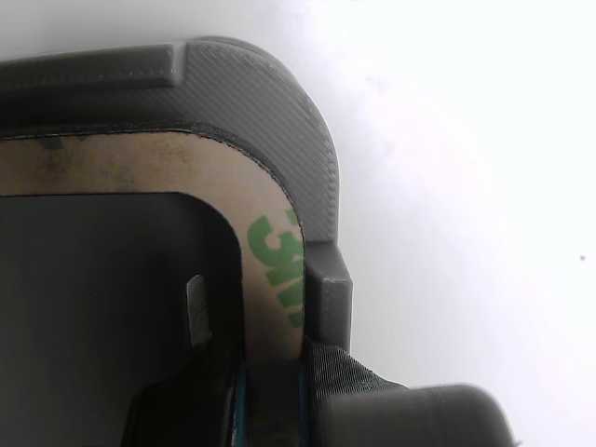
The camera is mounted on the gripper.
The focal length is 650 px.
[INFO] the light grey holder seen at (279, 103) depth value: 130 millimetres
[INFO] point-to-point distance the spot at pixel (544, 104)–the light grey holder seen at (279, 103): 100 millimetres
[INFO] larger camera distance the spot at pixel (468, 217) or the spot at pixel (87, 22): the spot at pixel (468, 217)
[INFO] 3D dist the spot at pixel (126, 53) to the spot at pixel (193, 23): 72 millimetres
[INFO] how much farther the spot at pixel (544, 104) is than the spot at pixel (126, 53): 84 millimetres
